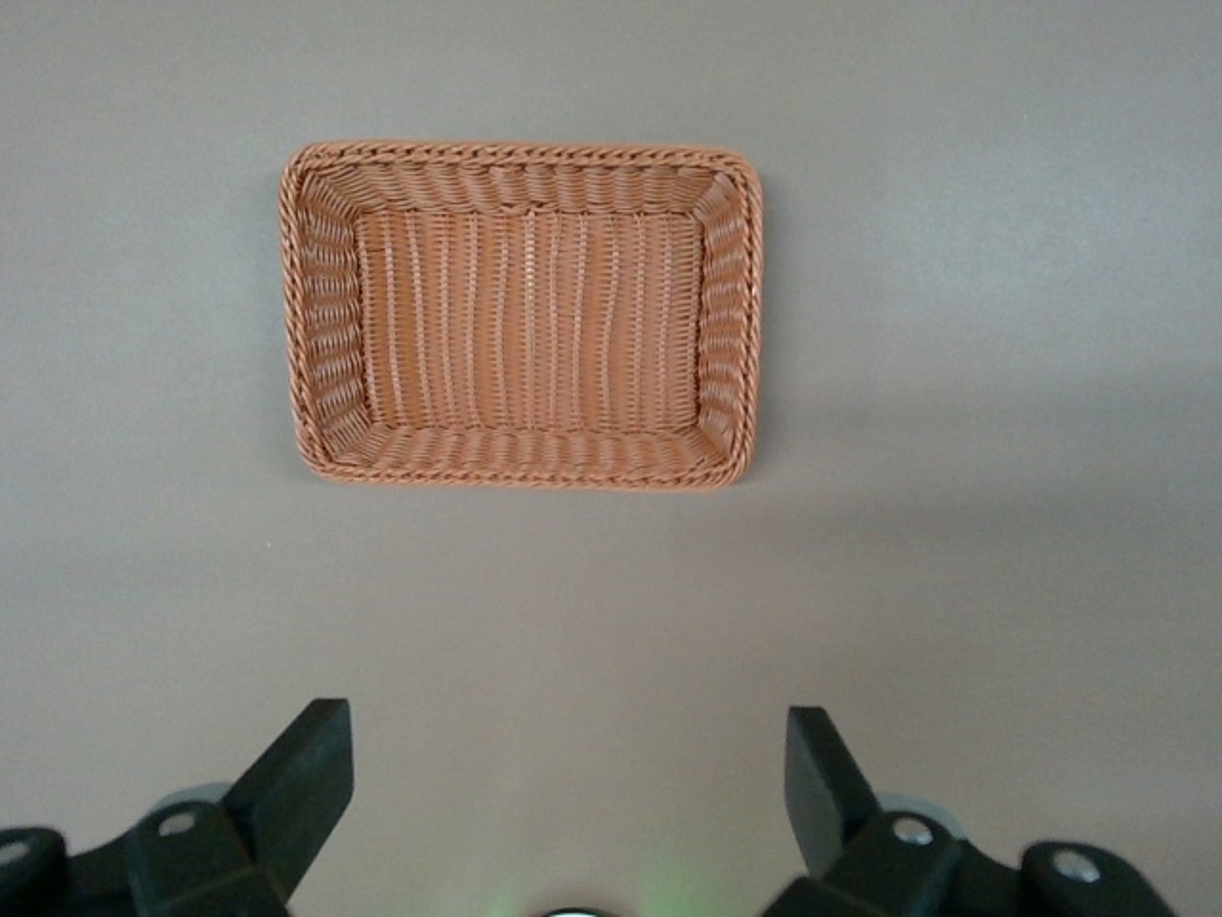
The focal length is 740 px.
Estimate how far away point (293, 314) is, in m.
0.542
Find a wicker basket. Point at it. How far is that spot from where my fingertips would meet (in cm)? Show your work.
Where the fingertips would meet: at (570, 746), depth ~ 16.4 cm
Wicker basket: at (531, 316), depth ~ 59.7 cm
Forward = object depth - fingertip depth = 59.7 - 16.4 = 43.3 cm
Right of the fingertips ~ -5.8 cm
Down from the fingertips ~ -18.3 cm
Distance = sqrt(forward**2 + right**2 + down**2) = sqrt(43.3**2 + (-5.8)**2 + (-18.3)**2) = 47.4 cm
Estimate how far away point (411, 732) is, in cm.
66.8
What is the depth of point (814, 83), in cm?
56.8
